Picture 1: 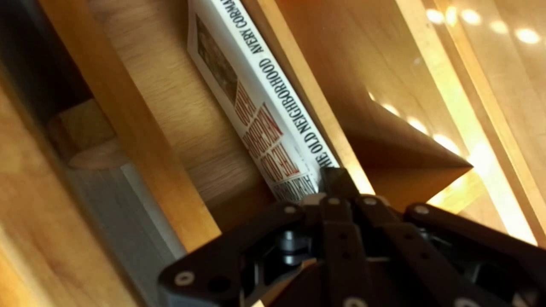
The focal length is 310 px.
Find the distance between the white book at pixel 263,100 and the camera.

Depth: 18.7 centimetres.

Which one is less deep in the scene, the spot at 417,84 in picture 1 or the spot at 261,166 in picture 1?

The spot at 417,84 in picture 1, by the look of it.

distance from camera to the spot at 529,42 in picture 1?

I'd say 29.0 centimetres.

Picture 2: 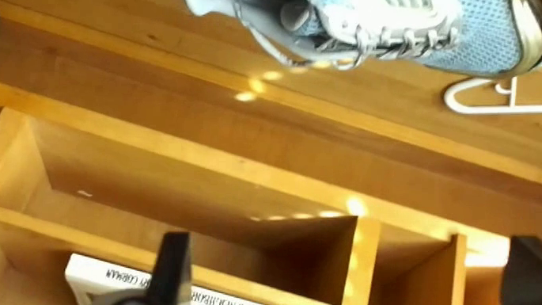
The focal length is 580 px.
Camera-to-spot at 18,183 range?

44.2 centimetres from the camera.

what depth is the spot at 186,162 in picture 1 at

Maybe 28.9 centimetres.

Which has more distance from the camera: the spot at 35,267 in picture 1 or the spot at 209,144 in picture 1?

The spot at 209,144 in picture 1 is deeper.

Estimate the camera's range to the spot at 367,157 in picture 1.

Maybe 31.2 centimetres.

